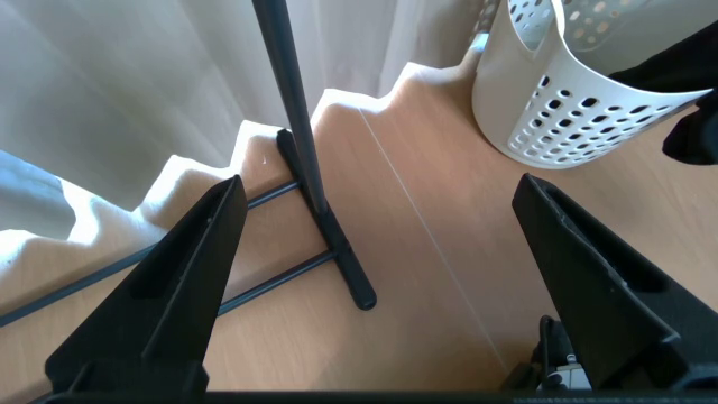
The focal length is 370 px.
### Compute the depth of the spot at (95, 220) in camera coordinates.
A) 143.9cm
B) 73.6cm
B) 73.6cm

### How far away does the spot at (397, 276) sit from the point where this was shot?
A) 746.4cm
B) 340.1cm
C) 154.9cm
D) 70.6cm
D) 70.6cm

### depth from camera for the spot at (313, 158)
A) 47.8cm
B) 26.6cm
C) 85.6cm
A) 47.8cm

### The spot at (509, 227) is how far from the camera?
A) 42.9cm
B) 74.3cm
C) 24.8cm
B) 74.3cm

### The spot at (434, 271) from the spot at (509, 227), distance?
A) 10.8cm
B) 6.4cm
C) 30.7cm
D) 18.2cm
D) 18.2cm

